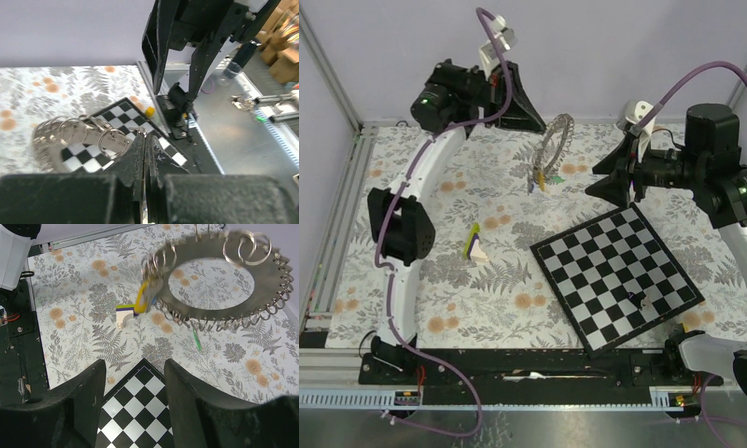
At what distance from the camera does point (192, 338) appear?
23 inches.
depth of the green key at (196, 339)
23 inches.
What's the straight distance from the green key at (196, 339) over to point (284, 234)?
15 inches.
